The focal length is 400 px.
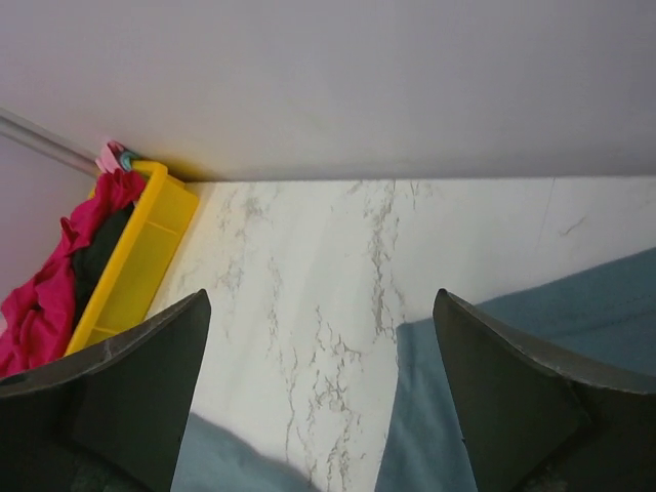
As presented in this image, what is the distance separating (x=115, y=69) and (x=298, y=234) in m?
0.174

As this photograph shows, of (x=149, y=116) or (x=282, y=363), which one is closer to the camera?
(x=282, y=363)

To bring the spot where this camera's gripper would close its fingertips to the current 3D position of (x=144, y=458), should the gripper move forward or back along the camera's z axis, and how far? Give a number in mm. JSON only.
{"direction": "back", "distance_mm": 53}

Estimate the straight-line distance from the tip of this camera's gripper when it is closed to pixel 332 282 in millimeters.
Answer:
128

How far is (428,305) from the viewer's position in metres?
0.220

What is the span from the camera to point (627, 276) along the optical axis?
6.42 inches

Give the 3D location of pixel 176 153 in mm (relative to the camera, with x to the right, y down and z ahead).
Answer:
(-158, -99, 424)

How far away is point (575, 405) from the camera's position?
6.6cm

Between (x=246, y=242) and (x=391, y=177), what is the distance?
0.504 feet

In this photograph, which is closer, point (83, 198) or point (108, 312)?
point (108, 312)

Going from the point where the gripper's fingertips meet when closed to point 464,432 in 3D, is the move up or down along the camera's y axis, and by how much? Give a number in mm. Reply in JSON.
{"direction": "down", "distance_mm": 35}

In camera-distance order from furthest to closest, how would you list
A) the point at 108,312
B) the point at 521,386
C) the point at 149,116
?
1. the point at 108,312
2. the point at 149,116
3. the point at 521,386

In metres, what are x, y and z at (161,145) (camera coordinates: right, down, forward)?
(-0.172, -0.106, 0.416)

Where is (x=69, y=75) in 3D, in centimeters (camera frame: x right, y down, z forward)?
(-20.6, -13.7, 31.7)

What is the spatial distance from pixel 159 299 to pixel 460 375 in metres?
0.394

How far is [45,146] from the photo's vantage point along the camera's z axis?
56.4 cm

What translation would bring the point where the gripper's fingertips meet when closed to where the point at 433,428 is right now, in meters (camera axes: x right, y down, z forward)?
(0.054, 0.068, 0.044)

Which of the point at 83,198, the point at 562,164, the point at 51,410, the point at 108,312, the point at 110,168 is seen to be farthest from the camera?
the point at 83,198

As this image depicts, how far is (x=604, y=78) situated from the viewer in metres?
0.141

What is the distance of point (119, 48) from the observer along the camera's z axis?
243 millimetres

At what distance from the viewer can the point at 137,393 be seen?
0.305 feet

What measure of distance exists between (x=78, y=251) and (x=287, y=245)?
0.300m

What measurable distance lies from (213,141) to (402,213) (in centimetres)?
18.9

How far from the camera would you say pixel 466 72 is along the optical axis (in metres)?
0.162

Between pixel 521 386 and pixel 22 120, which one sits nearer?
pixel 521 386

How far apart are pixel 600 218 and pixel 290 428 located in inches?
8.20

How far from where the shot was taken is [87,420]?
74 mm
